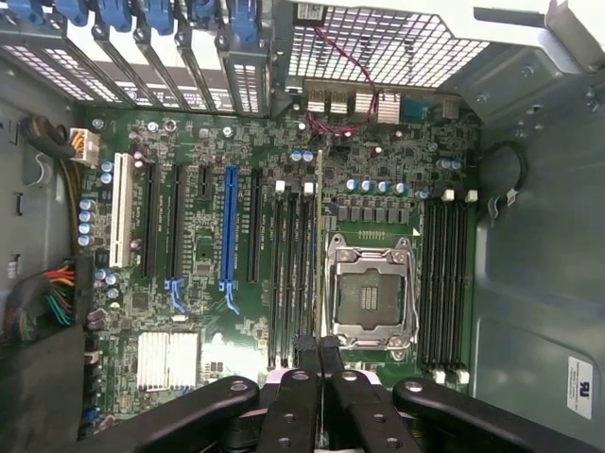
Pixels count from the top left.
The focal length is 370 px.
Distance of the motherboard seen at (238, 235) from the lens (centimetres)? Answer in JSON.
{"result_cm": 30.0}
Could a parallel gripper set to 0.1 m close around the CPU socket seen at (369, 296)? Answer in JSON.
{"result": true}
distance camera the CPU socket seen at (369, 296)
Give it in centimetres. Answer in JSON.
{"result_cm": 30.7}
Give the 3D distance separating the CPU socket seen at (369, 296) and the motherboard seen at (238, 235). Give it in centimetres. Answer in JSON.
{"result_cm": 11.8}
